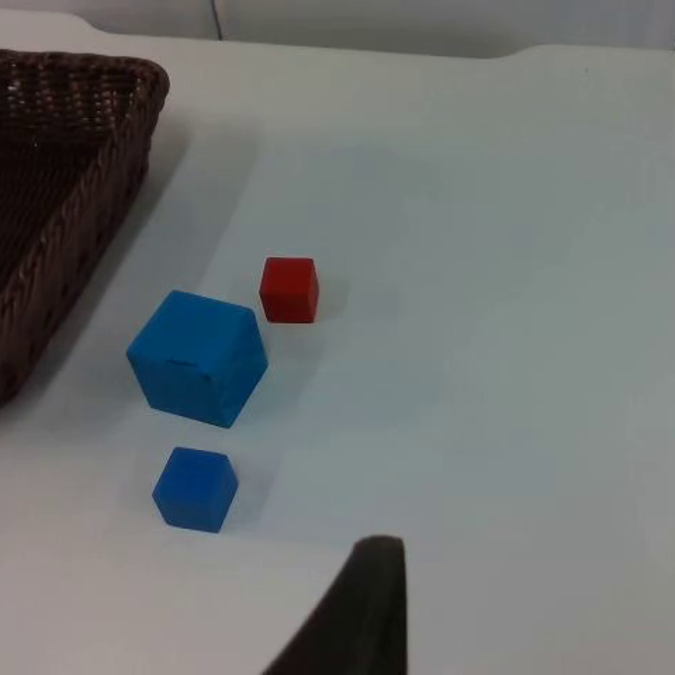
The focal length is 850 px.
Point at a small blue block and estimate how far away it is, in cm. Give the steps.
Pixel: (194, 491)
Endpoints: (157, 483), (234, 496)
Size in the image = √((234 - 157)² + (496 - 483)²) = 78 px
Real size ≈ 4.0 cm
Depth = focal length · real size / size in the image = 850 · 4.0 / 78 = 43.6 cm
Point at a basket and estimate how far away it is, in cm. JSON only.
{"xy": [75, 116], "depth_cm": 61.6}
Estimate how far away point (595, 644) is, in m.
0.404
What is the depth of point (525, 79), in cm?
72.5
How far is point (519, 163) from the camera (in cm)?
65.0
